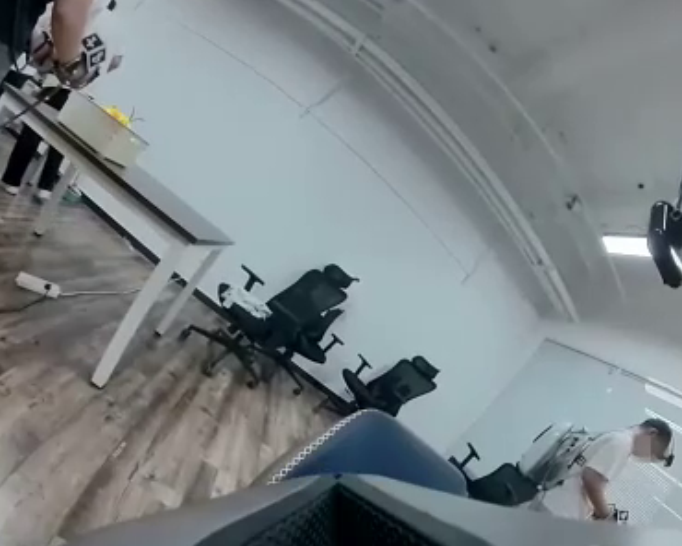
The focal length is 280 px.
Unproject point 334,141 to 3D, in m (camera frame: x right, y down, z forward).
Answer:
(-0.058, -1.306, 2.726)

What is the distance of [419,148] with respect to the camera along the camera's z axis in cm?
292.2

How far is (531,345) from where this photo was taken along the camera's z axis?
10.233ft

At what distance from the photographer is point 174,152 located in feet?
7.917

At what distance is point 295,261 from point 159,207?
182.6 cm

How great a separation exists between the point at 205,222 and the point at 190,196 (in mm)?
1408

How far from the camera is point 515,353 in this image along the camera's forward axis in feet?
10.345

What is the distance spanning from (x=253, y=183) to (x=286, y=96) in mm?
956

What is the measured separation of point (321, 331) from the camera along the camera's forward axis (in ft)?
8.514

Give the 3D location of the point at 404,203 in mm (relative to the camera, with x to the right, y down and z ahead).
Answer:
(648, -723, 2882)

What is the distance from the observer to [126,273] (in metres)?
1.830

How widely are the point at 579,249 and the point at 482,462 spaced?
2.713m

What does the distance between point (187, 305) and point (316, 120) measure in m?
2.118

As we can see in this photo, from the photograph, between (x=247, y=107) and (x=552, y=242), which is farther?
(x=552, y=242)

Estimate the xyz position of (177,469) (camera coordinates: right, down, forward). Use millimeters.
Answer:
(-623, 708, 774)

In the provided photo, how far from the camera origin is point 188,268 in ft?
8.119

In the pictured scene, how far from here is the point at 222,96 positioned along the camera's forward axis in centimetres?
249.5

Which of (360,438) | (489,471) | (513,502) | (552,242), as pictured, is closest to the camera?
(360,438)

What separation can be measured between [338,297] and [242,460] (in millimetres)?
1258

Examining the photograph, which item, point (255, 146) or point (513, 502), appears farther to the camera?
point (255, 146)

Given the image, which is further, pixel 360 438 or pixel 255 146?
pixel 255 146

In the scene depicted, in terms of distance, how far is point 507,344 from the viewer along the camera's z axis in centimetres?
313.8

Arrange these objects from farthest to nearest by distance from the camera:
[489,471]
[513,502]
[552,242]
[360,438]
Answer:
[552,242], [489,471], [513,502], [360,438]
